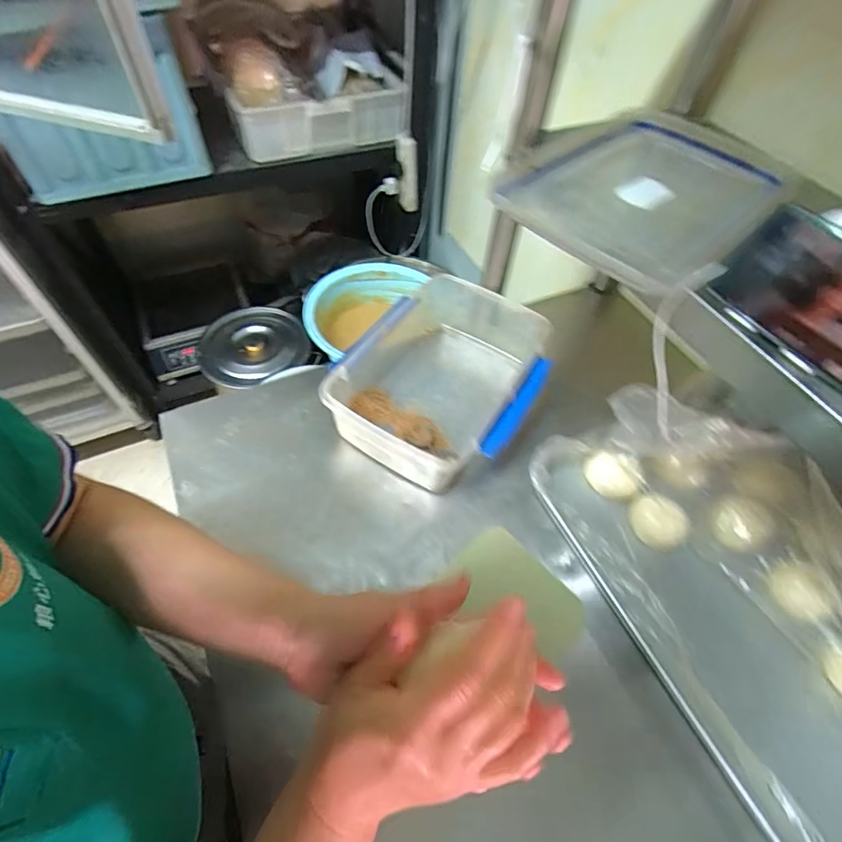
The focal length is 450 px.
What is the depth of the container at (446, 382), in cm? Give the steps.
Edges: (500, 294), (384, 467)
Physical size ≈ 29.5 cm
Apparent size = √((500 − 384)² + (467 − 294)²) = 208 px
Distance from the camera = focal length × physical size ÷ apparent size = 450 × 29.5 ÷ 208 = 63.8 cm
